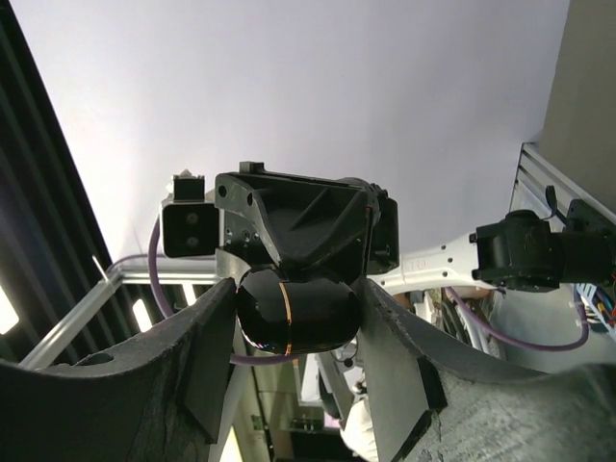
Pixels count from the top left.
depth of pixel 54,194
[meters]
Depth: 1.918 m.
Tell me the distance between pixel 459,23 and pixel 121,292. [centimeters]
Best guess: 253.1 cm.
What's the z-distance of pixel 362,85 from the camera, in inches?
About 26.3 in from the camera.
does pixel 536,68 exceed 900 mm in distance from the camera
no
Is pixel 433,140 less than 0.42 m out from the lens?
no
